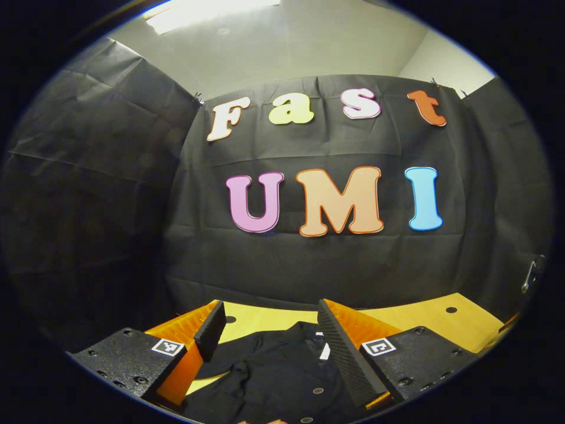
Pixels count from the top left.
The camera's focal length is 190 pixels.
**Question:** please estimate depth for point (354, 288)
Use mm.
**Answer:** roughly 661 mm

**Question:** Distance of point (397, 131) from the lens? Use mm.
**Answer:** roughly 615 mm

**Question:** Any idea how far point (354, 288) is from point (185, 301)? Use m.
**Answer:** roughly 0.92 m

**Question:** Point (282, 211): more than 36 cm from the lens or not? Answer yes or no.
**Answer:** yes

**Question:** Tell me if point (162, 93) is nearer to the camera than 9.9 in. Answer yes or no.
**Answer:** no

